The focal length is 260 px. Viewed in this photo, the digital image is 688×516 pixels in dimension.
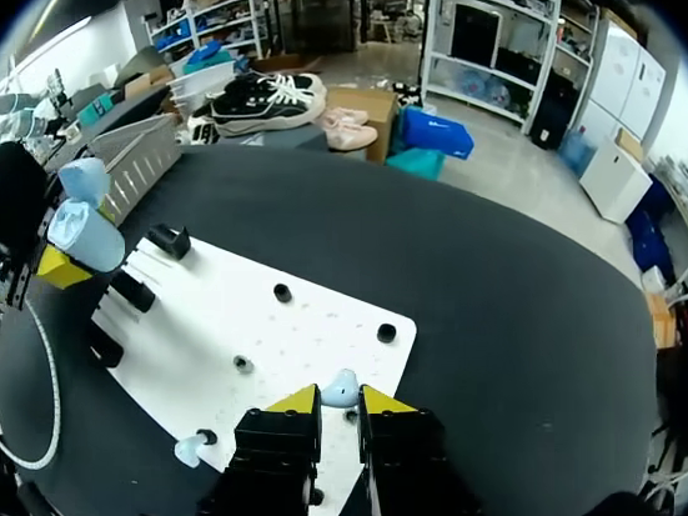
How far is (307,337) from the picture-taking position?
0.176 meters

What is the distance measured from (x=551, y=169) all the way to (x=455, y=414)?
8.545ft

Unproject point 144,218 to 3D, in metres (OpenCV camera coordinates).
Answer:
(-0.264, -0.062, 0.276)

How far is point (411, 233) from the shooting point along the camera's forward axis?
24.1 centimetres

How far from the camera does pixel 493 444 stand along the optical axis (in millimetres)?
130

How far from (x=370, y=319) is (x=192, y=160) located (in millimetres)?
362

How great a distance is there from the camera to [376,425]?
0.251 ft

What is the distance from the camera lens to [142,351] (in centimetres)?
16.5

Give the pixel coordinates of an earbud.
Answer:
[340, 389]

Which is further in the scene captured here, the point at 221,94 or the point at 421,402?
the point at 221,94

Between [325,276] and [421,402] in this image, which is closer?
[421,402]

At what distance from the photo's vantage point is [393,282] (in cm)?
21.0

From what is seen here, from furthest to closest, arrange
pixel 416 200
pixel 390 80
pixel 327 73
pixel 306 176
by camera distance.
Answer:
pixel 327 73 > pixel 390 80 > pixel 306 176 > pixel 416 200

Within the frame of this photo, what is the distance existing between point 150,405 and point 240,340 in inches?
3.86

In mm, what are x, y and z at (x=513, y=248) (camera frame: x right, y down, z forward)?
(176, -15, 233)

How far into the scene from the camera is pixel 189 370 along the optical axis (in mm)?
159

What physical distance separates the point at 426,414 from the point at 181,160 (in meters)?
0.458

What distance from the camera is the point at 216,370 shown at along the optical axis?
0.525 ft
